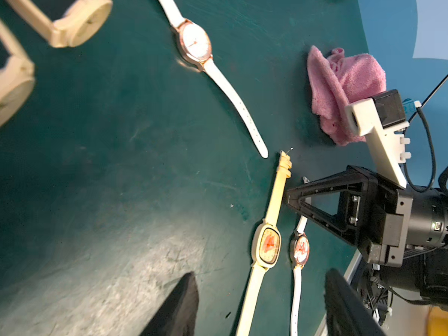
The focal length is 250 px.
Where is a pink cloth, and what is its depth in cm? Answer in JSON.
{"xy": [345, 80], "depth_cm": 35.4}
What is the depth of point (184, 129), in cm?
18.7
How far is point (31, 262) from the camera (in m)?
0.117
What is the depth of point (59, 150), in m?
0.130
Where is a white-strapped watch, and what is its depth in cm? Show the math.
Pixel: (192, 39)
Endpoints: (177, 42), (202, 28)
Size in the image = √((202 - 177)² + (42 - 28)²) = 29 px
Real size ≈ 2.3 cm
Depth = focal length × real size / size in the image = 250 × 2.3 / 29 = 19.8 cm
